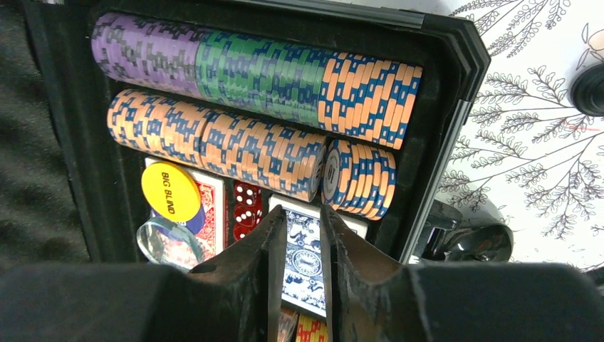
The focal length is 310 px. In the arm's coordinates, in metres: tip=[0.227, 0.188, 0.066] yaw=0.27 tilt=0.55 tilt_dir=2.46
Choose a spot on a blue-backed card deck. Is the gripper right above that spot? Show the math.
Blue-backed card deck: pixel (303, 293)
Going straight down, the gripper lands at: (320, 186)
Offset right in the picture ≈ -0.016 m
Offset up in the picture ≈ -0.097 m
Picture right, in the arm's axes = (cos(yaw), sin(yaw)) = (cos(0.27), sin(0.27)) = (0.964, 0.267)
Picture up, in the arm's axes = (-sin(yaw), cos(yaw)) = (-0.267, 0.964)
Move = offset right × picture right + offset up × picture up = -0.016 × (0.964, 0.267) + (-0.097) × (-0.267, 0.964) = (0.010, -0.098) m
New position = tip + move = (0.227, 0.188) + (0.010, -0.098) = (0.237, 0.090) m
Distance to move = √(0.010² + (-0.098)²) = 0.099 m
Lined up (within 0.02 m)? 0.099 ≥ 0.02, so no
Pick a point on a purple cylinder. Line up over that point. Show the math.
Purple cylinder: pixel (145, 48)
Going straight down, the gripper lands at: (320, 186)
Offset right in the picture ≈ -0.095 m
Offset up in the picture ≈ 0.073 m
Picture right, in the arm's axes = (cos(yaw), sin(yaw)) = (cos(0.27), sin(0.27)) = (0.964, 0.267)
Picture up, in the arm's axes = (-sin(yaw), cos(yaw)) = (-0.267, 0.964)
Move = offset right × picture right + offset up × picture up = -0.095 × (0.964, 0.267) + 0.073 × (-0.267, 0.964) = (-0.111, 0.045) m
New position = tip + move = (0.227, 0.188) + (-0.111, 0.045) = (0.116, 0.233) m
Distance to move = √((-0.111)² + 0.045²) = 0.120 m
Lined up already (within 0.02 m)? 0.120 ≥ 0.02, so no
